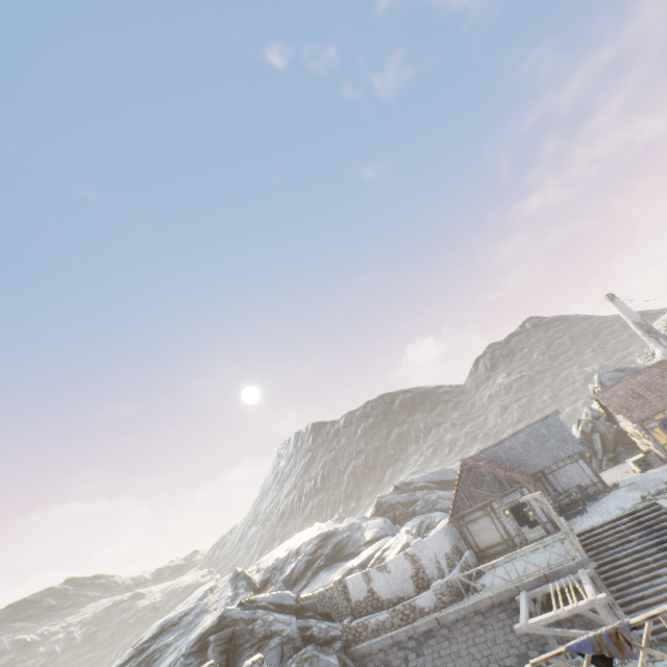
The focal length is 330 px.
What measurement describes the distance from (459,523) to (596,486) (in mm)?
10701

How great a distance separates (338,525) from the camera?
36.9 metres

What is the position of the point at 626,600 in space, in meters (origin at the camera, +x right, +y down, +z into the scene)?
(13.29, 12.11, 15.11)

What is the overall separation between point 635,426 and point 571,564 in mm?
13439

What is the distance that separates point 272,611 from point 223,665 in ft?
11.6

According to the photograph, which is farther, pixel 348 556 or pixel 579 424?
pixel 579 424

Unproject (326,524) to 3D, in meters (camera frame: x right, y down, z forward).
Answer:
(-0.76, 21.36, 37.25)

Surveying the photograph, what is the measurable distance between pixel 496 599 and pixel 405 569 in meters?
5.15

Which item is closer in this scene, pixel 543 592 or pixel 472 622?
pixel 543 592

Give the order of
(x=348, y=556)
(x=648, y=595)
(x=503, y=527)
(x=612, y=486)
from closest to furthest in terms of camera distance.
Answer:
(x=648, y=595) < (x=503, y=527) < (x=612, y=486) < (x=348, y=556)

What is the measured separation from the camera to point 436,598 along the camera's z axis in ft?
58.7

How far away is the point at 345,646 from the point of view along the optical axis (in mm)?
19297

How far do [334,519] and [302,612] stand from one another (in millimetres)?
18090

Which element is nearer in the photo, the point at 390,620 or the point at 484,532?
the point at 390,620

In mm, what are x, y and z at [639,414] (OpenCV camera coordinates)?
(22414, 5918, 24438)

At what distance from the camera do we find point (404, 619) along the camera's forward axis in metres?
18.5

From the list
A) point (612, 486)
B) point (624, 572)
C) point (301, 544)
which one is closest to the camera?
point (624, 572)

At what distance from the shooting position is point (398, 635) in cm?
1811

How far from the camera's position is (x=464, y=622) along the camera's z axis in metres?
17.0

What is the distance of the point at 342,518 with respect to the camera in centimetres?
3872

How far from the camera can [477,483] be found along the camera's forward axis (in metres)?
23.2

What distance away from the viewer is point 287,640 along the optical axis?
18.9m

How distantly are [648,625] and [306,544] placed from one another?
102 ft
